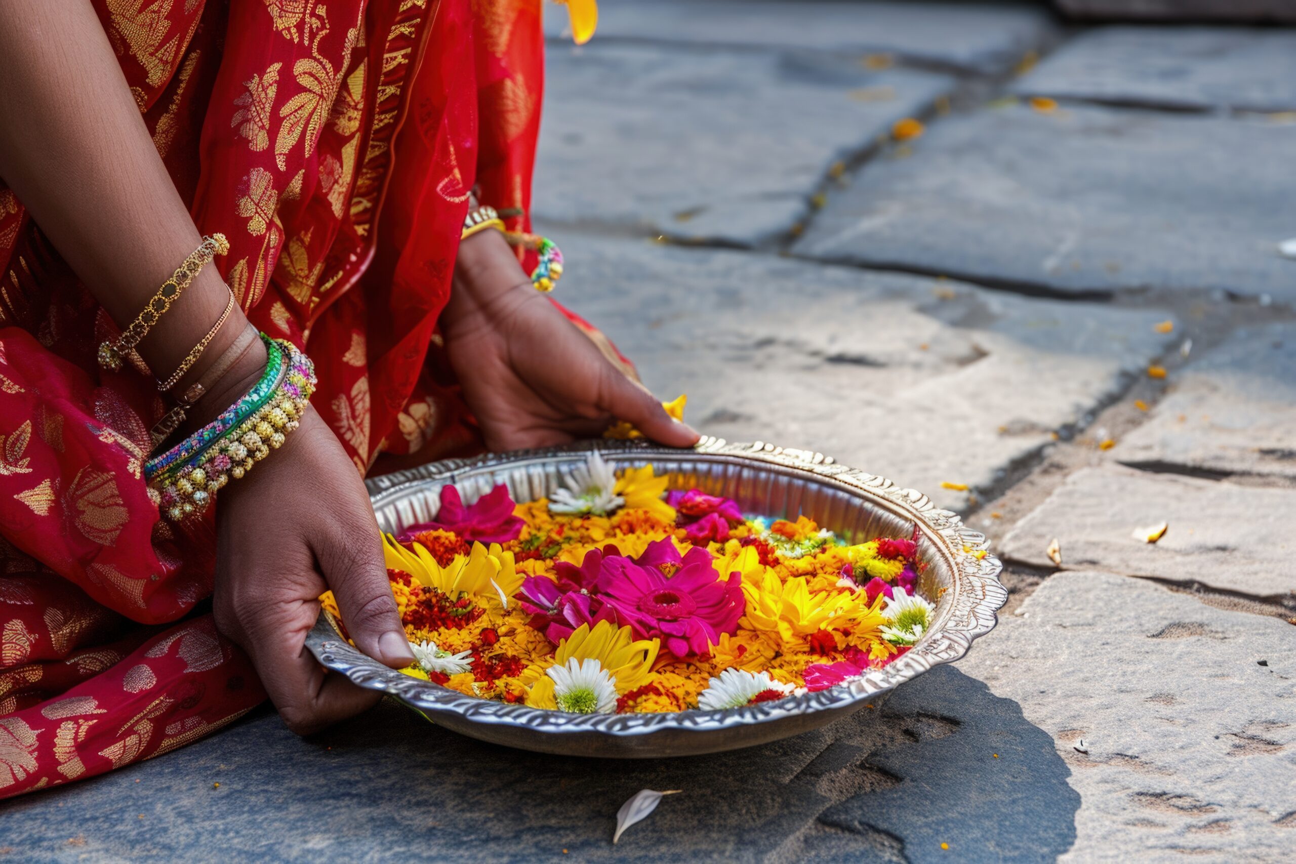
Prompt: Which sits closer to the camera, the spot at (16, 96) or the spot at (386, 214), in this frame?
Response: spot at (16, 96)

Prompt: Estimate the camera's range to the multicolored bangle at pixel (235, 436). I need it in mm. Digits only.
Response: 684

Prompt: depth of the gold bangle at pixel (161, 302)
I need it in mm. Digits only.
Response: 678

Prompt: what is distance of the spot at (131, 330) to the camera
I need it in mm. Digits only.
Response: 683

